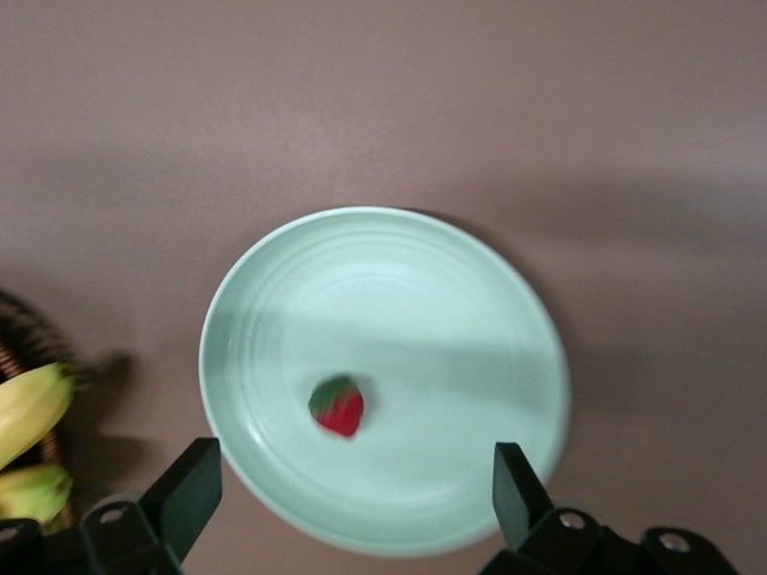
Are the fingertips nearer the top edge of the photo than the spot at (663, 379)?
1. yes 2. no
2
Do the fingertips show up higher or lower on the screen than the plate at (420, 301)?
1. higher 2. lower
2
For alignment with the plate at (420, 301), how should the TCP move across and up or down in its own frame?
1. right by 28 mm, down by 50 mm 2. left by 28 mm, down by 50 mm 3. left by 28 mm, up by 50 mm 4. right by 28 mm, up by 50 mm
4
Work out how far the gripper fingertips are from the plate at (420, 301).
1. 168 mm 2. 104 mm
2
